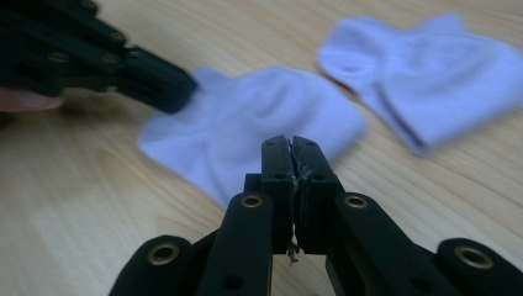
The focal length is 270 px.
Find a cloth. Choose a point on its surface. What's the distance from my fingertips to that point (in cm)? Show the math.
Where the fingertips would meet: at (282, 163), depth: about 11.2 cm
Cloth: at (278, 101), depth: about 13.9 cm
Ahead = object depth - fingertip depth = 13.9 - 11.2 = 2.7 cm
Right of the fingertips: about 0.0 cm
Down from the fingertips: about -3.0 cm
Straight-line distance = sqrt(ahead^2 + right^2 + down^2) = sqrt(2.7^2 + 0.0^2 + (-3.0)^2) = 4.0 cm
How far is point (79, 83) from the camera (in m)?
0.13
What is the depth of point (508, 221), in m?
0.13
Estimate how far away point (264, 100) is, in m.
0.14
